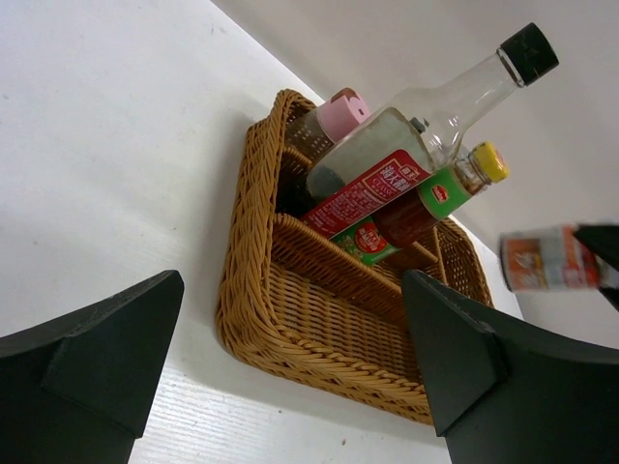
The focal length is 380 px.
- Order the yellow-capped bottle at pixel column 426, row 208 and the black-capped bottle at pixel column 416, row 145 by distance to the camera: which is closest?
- the black-capped bottle
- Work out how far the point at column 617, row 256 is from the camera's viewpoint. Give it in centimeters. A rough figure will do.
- approx. 28 centimeters
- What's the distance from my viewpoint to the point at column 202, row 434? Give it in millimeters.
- approx. 238 millimeters
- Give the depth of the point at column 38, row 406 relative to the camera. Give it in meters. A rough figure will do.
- approx. 0.07 meters
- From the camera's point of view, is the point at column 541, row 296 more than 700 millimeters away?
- yes
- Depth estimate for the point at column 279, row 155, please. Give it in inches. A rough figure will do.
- approx. 13 inches
